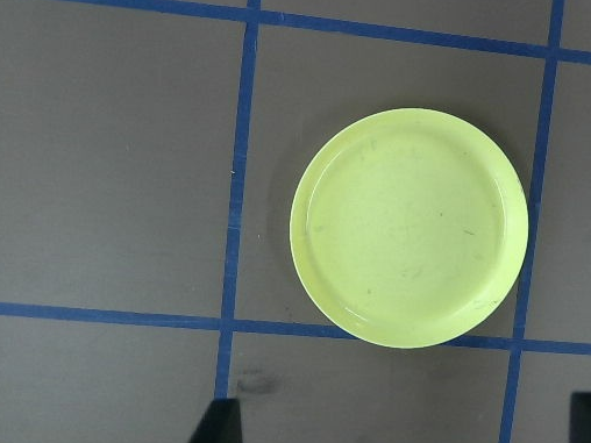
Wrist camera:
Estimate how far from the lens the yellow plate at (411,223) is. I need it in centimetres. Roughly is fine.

43 cm

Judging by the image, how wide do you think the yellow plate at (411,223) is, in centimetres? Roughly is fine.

19 cm

